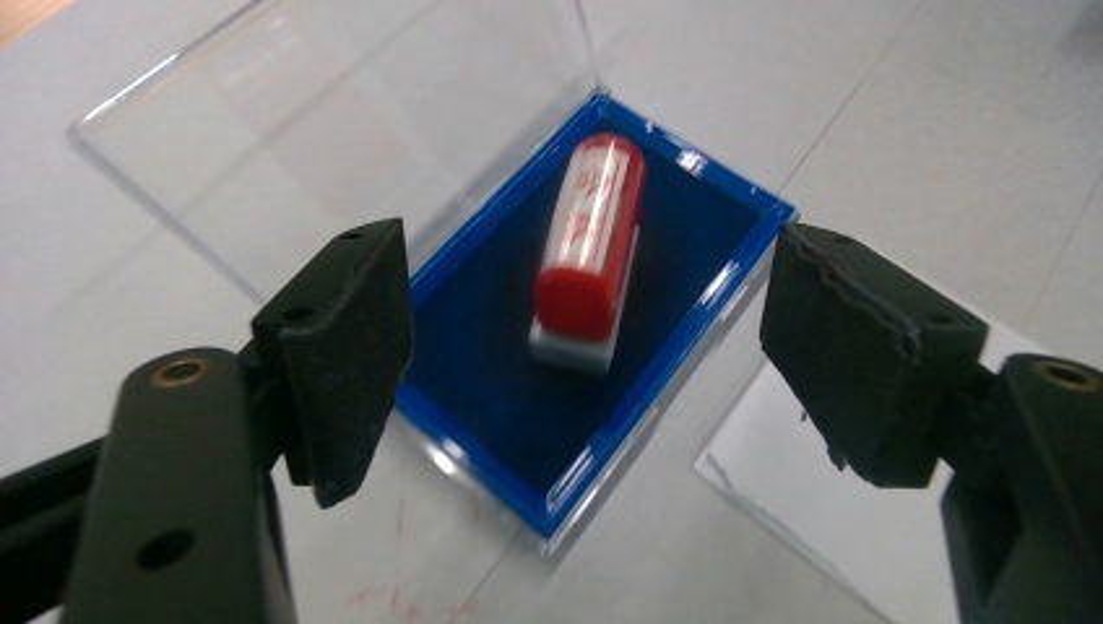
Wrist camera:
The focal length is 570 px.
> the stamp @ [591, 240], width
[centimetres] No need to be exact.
To grasp the stamp @ [591, 240], the gripper must open about 2 cm.
